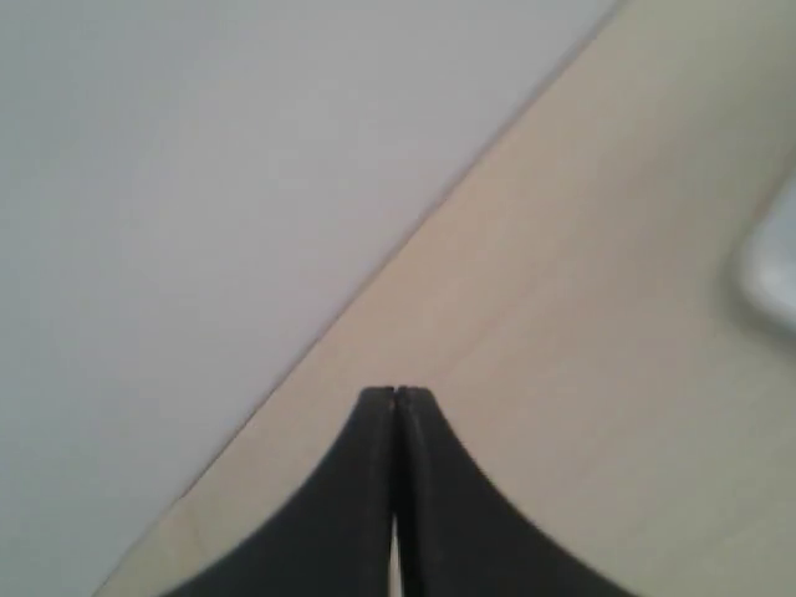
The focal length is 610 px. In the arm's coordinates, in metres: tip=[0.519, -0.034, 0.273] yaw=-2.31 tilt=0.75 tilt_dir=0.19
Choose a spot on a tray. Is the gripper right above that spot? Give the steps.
Tray: pixel (771, 266)
Going straight down, the gripper lands at: (704, 352)
Error right in the image ≈ 0.036 m
Error up in the image ≈ 0.049 m
Image right, in the arm's axes = (cos(yaw), sin(yaw)) = (cos(-2.31), sin(-2.31)) = (-0.674, -0.739)
Image up, in the arm's axes = (-sin(yaw), cos(yaw)) = (0.739, -0.674)
Move = error right * image right + error up * image up = 0.036 * (-0.674, -0.739) + 0.049 * (0.739, -0.674) = (0.012, -0.060) m
New position = tip + move = (0.519, -0.034) + (0.012, -0.060) = (0.531, -0.094) m
Distance to move = sqrt(0.012^2 + (-0.060)^2) = 0.061 m
Lined up (within 0.02 m)? 0.061 >= 0.02, so no
